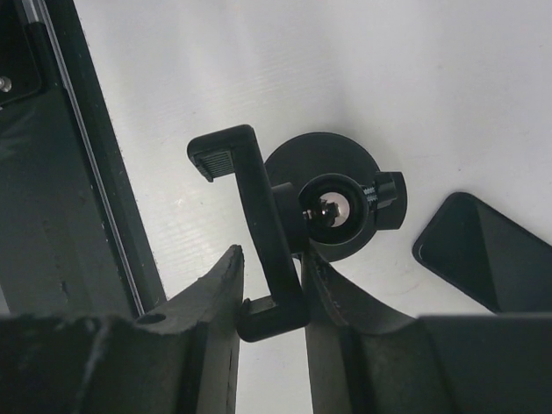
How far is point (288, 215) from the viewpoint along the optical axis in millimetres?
125

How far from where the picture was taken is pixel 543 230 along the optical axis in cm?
30.2

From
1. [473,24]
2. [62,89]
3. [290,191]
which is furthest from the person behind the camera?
[62,89]

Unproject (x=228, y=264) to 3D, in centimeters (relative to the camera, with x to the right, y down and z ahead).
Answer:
(-1.6, 2.0, 11.9)

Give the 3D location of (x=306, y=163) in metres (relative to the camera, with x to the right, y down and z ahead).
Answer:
(0.026, -0.036, 0.289)

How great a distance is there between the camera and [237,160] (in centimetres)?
11.9

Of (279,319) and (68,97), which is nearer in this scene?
(279,319)

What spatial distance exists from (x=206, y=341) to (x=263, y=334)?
0.168 feet

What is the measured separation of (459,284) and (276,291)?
0.254 metres

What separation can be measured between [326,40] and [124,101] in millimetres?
197

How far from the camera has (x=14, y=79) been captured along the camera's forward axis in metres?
0.326

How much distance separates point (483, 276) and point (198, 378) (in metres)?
0.314

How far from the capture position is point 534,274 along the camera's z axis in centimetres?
29.7

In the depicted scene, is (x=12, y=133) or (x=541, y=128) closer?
(x=541, y=128)

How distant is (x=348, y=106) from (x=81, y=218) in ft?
0.920

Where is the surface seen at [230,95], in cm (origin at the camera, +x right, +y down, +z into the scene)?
(-4.2, -10.3, 31.7)

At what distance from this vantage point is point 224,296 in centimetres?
9.1

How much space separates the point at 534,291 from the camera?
11.72 inches

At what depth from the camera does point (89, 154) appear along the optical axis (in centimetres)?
33.4

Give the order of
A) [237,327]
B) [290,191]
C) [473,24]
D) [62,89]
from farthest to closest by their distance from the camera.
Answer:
1. [62,89]
2. [473,24]
3. [290,191]
4. [237,327]

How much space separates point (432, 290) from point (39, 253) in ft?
1.272

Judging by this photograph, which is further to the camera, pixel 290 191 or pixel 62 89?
pixel 62 89

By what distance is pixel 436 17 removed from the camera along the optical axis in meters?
0.296
